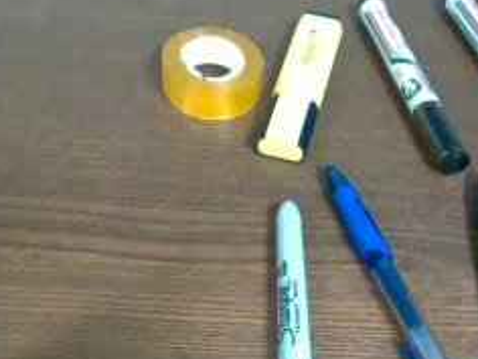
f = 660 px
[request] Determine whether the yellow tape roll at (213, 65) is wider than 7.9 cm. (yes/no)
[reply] No.
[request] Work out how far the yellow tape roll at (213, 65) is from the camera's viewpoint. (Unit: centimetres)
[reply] 36.3
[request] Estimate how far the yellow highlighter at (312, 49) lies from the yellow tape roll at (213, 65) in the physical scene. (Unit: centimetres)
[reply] 5.5
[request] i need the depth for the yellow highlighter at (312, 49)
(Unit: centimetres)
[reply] 36.1
